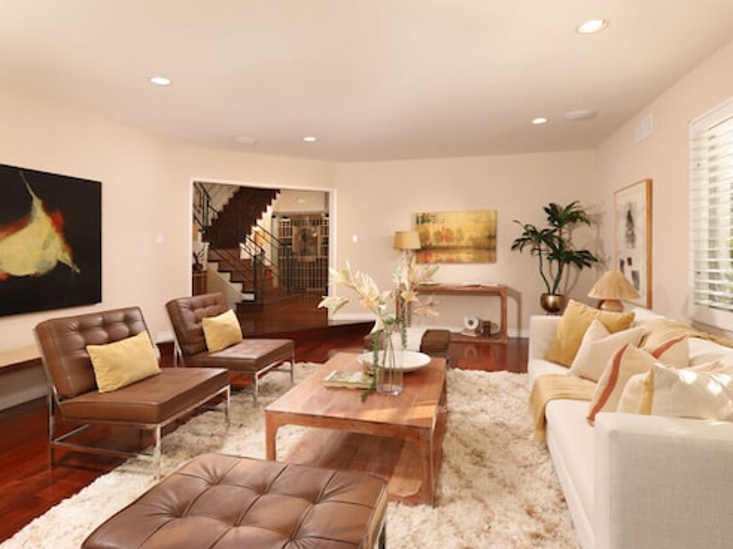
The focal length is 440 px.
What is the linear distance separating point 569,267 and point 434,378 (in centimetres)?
422

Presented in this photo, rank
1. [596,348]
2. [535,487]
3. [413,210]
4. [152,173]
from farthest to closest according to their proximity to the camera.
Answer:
[413,210] → [152,173] → [596,348] → [535,487]

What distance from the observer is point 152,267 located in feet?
17.0

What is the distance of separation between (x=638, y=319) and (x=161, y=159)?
5.25 meters

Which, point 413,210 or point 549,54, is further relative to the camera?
point 413,210

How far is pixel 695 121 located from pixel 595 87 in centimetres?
79

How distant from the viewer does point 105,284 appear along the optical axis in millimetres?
4501

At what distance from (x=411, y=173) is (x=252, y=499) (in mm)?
5833

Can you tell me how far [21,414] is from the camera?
11.0 ft

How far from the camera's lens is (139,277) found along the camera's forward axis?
4.98 m

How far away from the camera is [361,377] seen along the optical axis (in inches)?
107

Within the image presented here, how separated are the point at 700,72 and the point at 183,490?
420 centimetres

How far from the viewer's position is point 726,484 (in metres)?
1.24

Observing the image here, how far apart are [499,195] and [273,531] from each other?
19.4 ft

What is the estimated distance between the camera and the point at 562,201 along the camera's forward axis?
623 cm

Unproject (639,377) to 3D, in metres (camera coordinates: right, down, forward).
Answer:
(1.02, 0.38, 1.68)

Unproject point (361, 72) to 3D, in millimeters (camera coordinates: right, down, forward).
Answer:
(-44, -1564, 3343)

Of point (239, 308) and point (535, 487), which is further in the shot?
point (239, 308)

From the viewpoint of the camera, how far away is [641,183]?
4.27m

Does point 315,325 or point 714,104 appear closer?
point 714,104

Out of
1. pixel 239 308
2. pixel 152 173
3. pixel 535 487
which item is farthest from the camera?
pixel 239 308

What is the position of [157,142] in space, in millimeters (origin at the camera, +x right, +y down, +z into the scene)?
(-2555, -1617, 5208)

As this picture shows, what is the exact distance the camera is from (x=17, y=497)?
2.18 m
